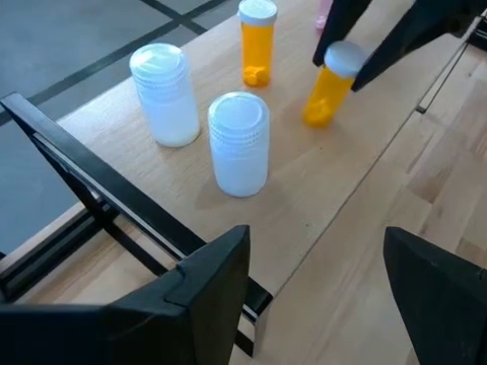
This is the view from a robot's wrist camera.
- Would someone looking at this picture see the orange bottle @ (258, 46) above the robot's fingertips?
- Yes.
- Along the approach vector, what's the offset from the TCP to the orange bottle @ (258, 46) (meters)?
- About 0.162 m along the axis.
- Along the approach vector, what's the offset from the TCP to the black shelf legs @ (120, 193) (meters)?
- About 0.061 m along the axis.
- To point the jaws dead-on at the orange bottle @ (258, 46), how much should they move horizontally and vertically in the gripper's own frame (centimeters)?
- Go 3.6 cm to the left and 6.9 cm up.
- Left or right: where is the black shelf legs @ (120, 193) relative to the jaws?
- I'd say left.
